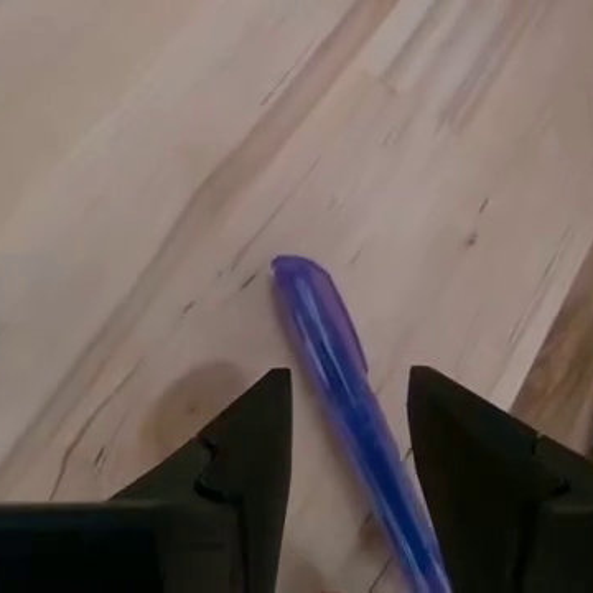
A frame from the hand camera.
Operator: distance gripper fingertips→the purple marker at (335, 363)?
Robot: 17 mm
